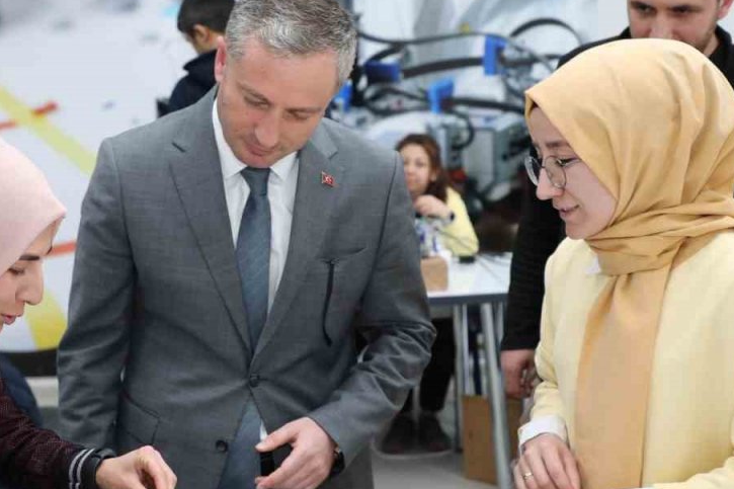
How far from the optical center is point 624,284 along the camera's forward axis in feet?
5.61

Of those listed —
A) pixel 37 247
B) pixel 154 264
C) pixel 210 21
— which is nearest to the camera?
pixel 37 247

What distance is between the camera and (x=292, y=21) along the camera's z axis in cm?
187

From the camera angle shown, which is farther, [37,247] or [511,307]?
[511,307]

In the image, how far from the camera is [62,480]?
1.74m

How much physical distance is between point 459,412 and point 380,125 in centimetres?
164

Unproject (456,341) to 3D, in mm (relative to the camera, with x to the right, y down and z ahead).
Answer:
(386, 424, 5388)

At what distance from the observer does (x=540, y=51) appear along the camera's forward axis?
20.6 ft

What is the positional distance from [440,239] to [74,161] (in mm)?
2012

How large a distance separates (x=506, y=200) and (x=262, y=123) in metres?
4.51

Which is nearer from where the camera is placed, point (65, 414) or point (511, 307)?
point (65, 414)

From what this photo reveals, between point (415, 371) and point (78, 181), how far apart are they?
168 inches

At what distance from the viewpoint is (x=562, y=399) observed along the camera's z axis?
1.84m

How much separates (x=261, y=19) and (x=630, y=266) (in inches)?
26.3

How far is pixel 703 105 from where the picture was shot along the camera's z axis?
166 cm

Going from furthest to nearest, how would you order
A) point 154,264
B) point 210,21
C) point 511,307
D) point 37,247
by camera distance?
point 210,21, point 511,307, point 154,264, point 37,247

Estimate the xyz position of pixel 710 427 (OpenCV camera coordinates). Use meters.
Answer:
(0.45, 0.24, 1.64)

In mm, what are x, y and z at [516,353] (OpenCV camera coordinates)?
(308, 226, 2561)

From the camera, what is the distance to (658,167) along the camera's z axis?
1657mm

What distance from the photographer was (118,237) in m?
2.01

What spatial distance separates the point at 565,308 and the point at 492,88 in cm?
455

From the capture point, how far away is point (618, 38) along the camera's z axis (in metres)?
2.48

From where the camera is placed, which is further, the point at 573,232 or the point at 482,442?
the point at 482,442
